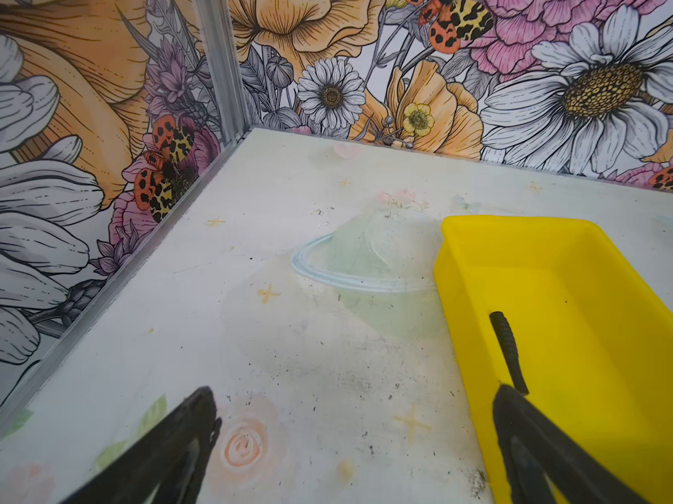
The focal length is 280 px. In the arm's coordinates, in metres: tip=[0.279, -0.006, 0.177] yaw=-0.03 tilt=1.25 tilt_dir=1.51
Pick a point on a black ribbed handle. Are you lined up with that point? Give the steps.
Black ribbed handle: at (504, 328)
Going straight down, the gripper lands at: (338, 483)
Offset right in the picture ~ 0.160 m
Offset up in the picture ~ 0.108 m
Picture right, in the arm's axes = (cos(yaw), sin(yaw)) = (cos(-0.03), sin(-0.03)) = (1.000, -0.030)
Picture up, in the arm's axes = (-sin(yaw), cos(yaw)) = (0.030, 1.000)
Move = offset right * picture right + offset up * picture up = 0.160 * (1.000, -0.030) + 0.108 * (0.030, 1.000) = (0.163, 0.103) m
Target = tip + move = (0.279, -0.006) + (0.163, 0.103) = (0.442, 0.097) m
Distance to move = sqrt(0.163**2 + 0.103**2) = 0.193 m
Lined up (within 0.02 m)? 0.193 >= 0.02, so no
